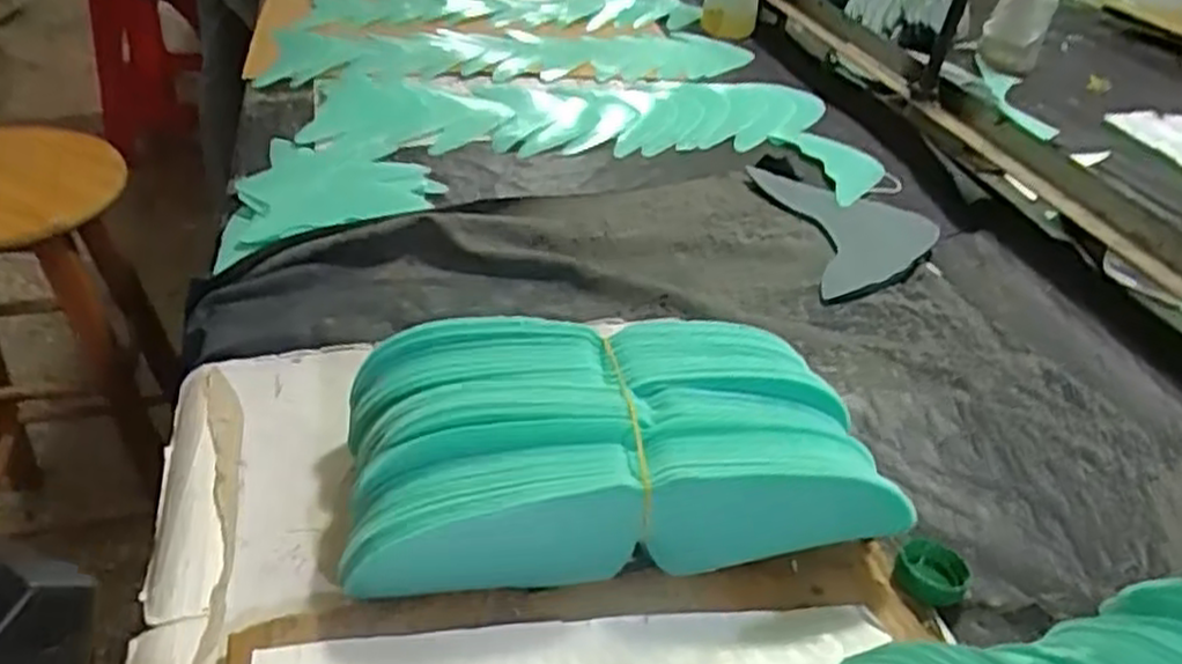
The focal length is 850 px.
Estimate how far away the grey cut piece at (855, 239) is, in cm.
64.0
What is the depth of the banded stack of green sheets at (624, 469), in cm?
39.5
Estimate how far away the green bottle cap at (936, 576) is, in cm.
39.5
